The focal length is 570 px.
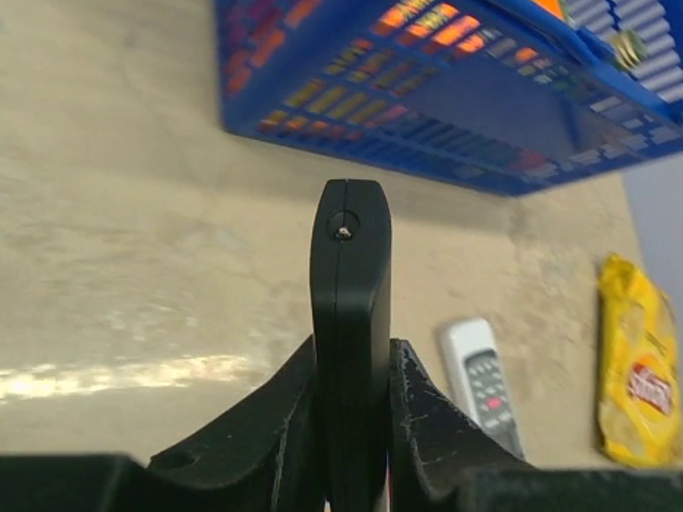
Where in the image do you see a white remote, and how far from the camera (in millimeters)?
[482,381], 440 millimeters

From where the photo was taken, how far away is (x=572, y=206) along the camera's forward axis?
2.142 feet

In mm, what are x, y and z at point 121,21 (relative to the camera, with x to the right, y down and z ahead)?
(-133, -143, 355)

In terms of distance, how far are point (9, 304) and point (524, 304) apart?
1.380ft

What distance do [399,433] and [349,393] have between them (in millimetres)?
13

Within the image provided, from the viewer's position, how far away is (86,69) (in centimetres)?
33.3

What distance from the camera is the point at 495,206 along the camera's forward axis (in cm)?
55.1

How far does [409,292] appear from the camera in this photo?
443mm

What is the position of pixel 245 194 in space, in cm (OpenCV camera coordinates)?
(-6.1, -4.0, 37.5)

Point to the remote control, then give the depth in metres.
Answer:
[352, 269], 0.089 metres

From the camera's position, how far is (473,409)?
427 millimetres

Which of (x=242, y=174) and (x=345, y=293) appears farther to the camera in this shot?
(x=242, y=174)

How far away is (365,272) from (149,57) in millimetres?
323

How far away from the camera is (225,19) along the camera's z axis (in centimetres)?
37.5

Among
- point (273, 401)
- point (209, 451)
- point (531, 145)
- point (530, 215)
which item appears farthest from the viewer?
point (530, 215)

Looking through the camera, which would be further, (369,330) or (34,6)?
(34,6)

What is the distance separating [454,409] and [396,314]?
0.33 m

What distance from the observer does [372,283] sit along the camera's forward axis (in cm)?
8.7

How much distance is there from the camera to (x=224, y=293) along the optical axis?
34.6 centimetres
